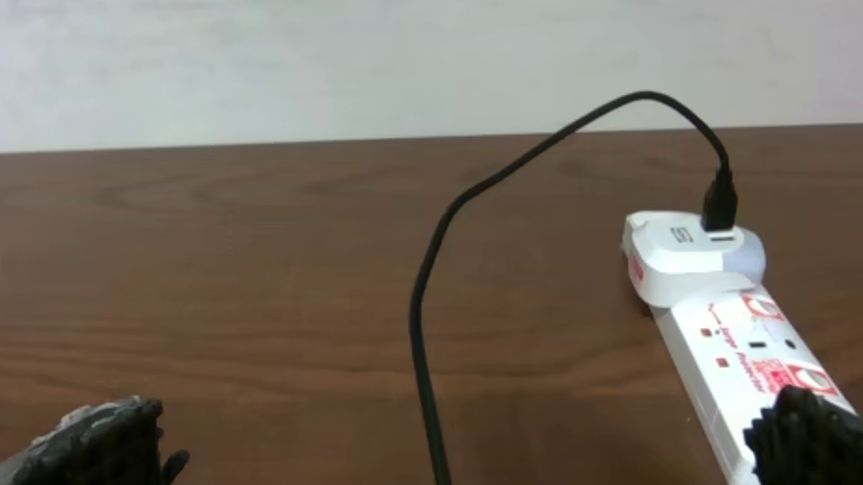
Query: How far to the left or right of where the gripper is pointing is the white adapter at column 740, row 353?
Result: Just about 14.4 centimeters right.
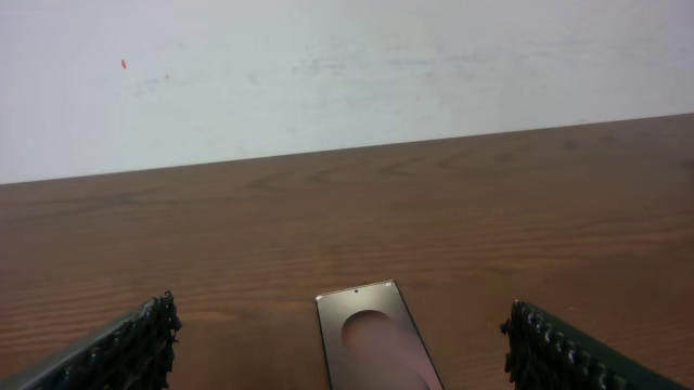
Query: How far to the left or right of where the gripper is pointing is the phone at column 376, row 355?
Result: Just about 2.2 centimeters right.
